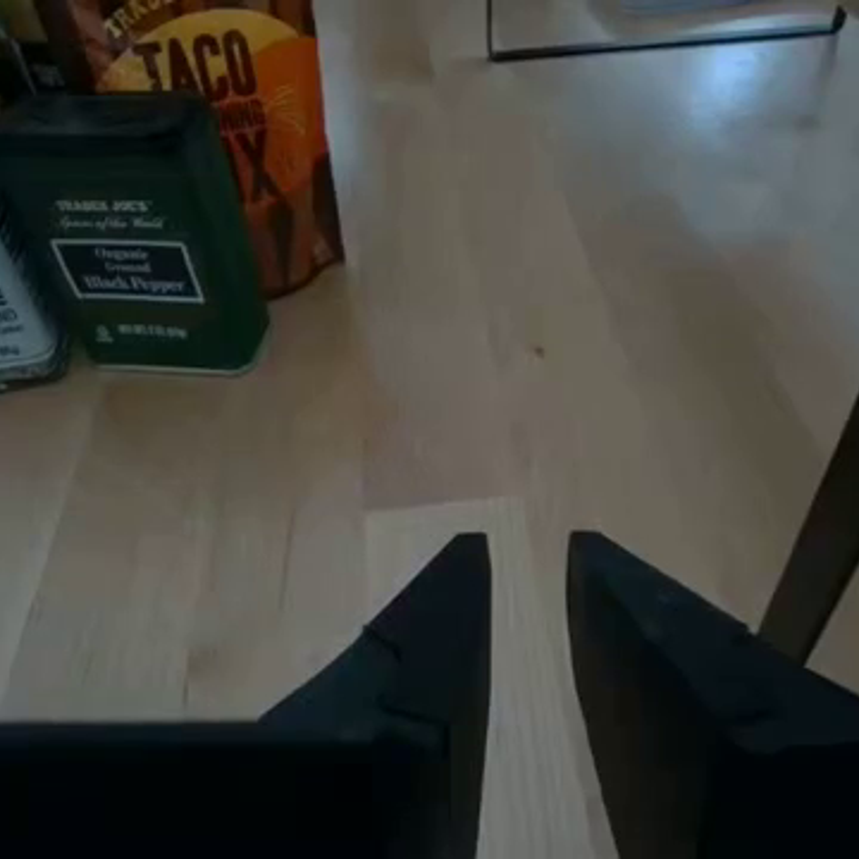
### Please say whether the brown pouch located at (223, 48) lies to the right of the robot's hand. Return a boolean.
false

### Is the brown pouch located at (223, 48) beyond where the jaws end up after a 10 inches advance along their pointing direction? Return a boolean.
false

